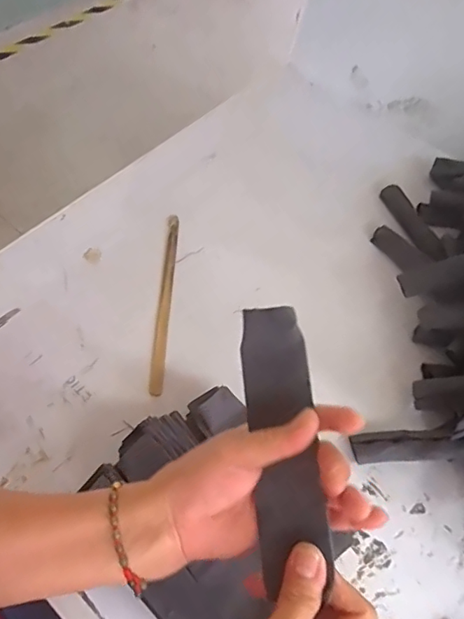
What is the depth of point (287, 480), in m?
0.325
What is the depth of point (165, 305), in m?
0.648
